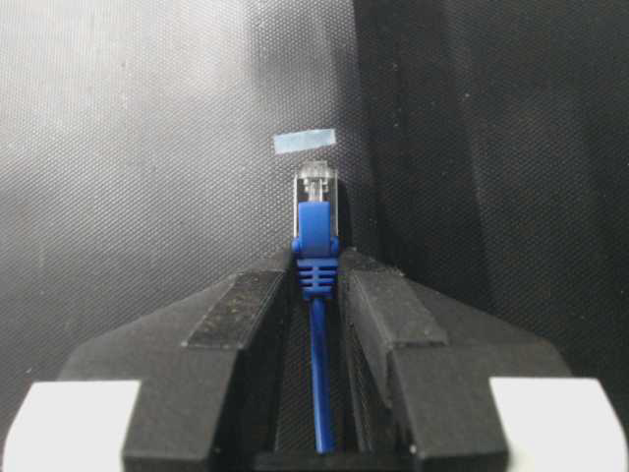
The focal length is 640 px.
**Give me the range from the camera to pixel column 572, row 47. I need it in mm.**
167

**What's the range from the camera to pixel column 232, row 34? I need it in mm.**
179

**Judging from the image, how far is pixel column 594, row 62 from pixel column 572, row 47? I need it in mm.**
7

**how much behind pixel column 590, row 259 is pixel column 61, row 28
I need it in mm.**
31

**Estimate how far from the lens pixel column 373, row 61 is. I need it in mm.**
173

